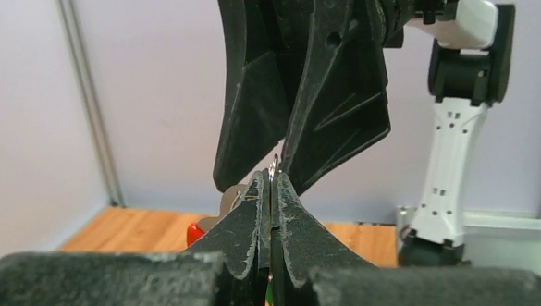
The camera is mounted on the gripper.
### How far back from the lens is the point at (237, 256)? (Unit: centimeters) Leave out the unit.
7.6

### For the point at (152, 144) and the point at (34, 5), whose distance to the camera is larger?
point at (152, 144)

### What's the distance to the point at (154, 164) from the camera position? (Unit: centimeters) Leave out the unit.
102.3

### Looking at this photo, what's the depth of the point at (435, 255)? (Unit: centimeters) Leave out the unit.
53.0

